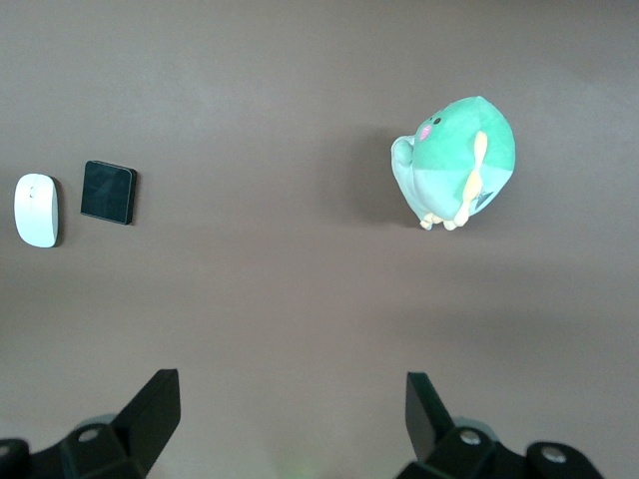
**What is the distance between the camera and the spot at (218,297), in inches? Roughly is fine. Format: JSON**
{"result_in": 24}

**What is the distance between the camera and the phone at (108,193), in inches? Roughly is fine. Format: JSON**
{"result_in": 23}

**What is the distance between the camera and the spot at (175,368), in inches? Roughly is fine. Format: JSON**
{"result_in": 25}

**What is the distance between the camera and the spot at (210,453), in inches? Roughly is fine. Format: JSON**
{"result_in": 26}

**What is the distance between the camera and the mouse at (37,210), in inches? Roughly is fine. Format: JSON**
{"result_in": 23}

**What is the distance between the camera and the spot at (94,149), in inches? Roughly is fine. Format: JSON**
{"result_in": 23}

